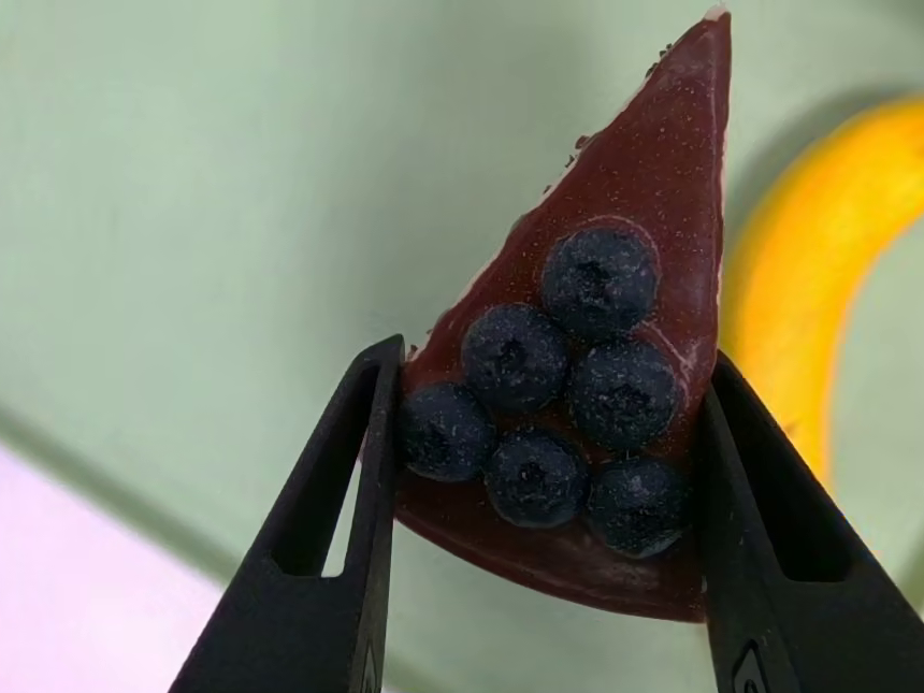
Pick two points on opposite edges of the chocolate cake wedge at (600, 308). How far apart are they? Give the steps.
True size ≈ 4.4 cm
Endpoints: (457, 301), (716, 315)
Size in the image = sqrt((716 - 457)^2 + (315 - 301)^2) = 259 px
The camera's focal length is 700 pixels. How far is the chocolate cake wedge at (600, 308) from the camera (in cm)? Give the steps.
Distance from the camera = focal length * true size / size in the image = 700 * 4.4 / 259 = 11.9 cm
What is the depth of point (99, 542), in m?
0.247
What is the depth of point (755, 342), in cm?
18.4
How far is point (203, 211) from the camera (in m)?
0.242
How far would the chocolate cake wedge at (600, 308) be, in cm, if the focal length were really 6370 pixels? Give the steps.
Distance from the camera = focal length * true size / size in the image = 6370 * 4.4 / 259 = 108.2 cm
